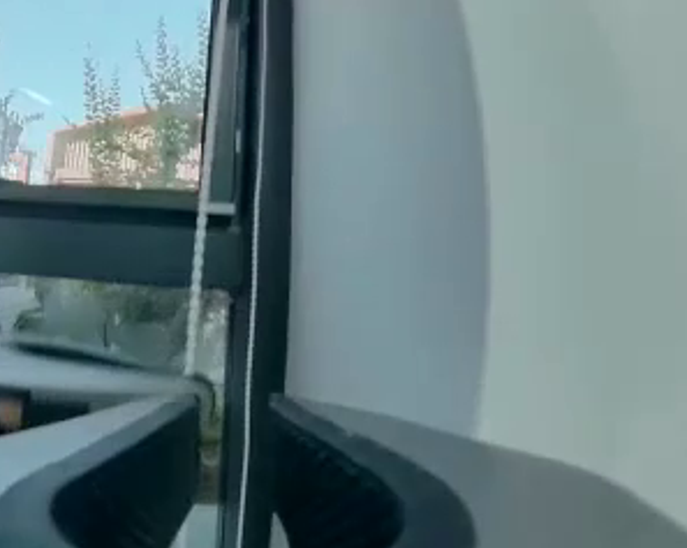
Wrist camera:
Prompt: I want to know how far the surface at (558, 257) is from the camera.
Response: 101 millimeters from the camera.

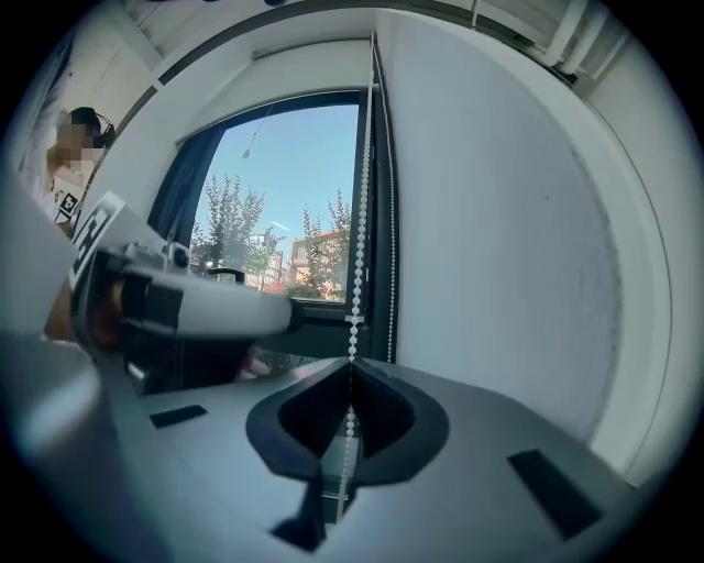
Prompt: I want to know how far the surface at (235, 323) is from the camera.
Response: 72 millimeters from the camera.

